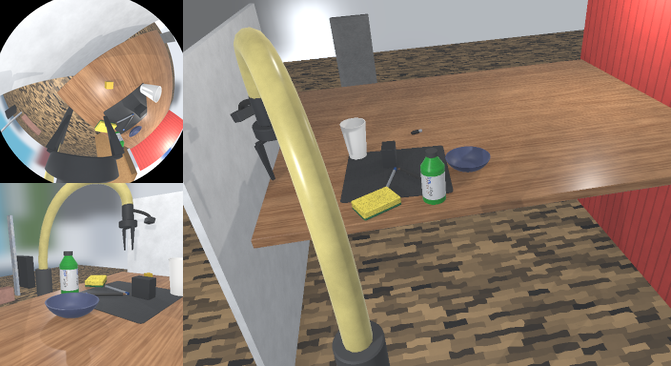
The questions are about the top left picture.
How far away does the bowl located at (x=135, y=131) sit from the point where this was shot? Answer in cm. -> 37.1
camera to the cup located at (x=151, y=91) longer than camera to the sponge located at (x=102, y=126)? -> no
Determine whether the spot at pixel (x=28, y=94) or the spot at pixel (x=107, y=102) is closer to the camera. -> spot at pixel (x=107, y=102)
